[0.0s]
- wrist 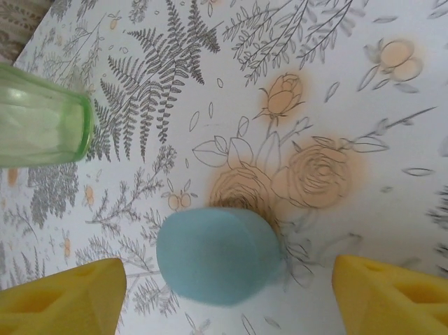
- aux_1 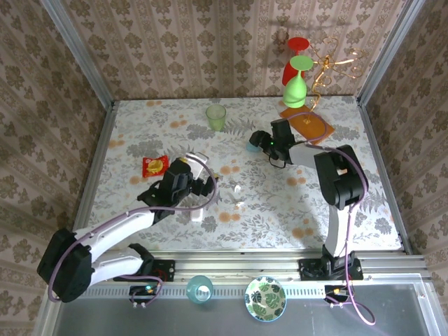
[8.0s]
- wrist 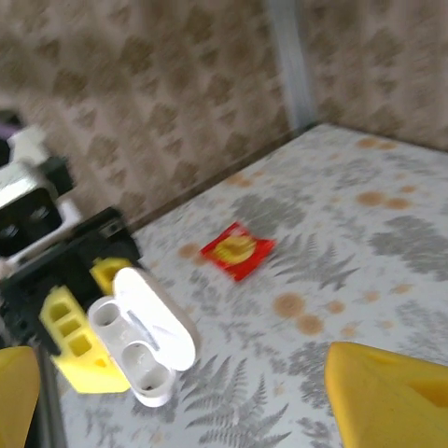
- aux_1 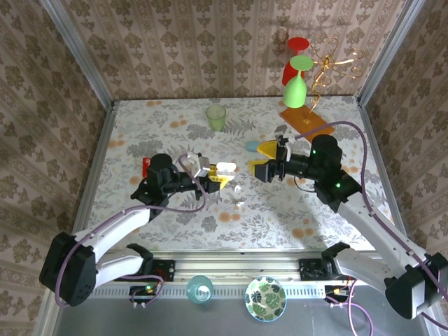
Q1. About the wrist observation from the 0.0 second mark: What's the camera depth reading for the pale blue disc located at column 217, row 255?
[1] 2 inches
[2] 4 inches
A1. 2

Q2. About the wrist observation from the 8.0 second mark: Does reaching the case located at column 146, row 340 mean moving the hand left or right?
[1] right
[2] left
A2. 2

